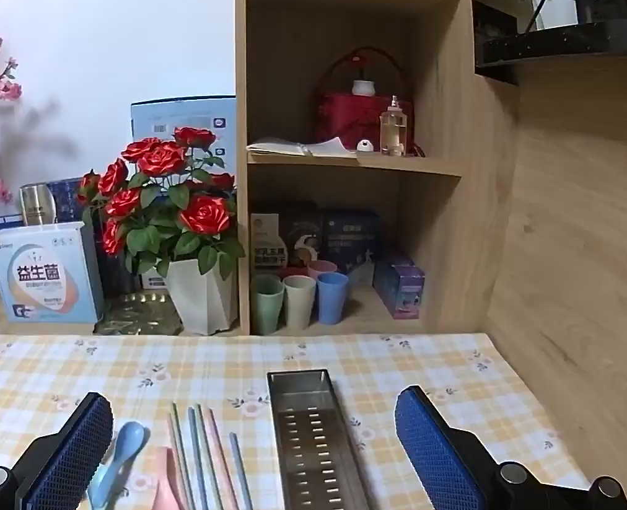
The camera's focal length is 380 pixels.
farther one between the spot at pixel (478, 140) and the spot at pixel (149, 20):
the spot at pixel (149, 20)
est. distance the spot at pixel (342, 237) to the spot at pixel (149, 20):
31.2 in
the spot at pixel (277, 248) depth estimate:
36.2 in
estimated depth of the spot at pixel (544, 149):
23.9 in
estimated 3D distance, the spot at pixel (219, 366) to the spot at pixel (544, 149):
28.7 in
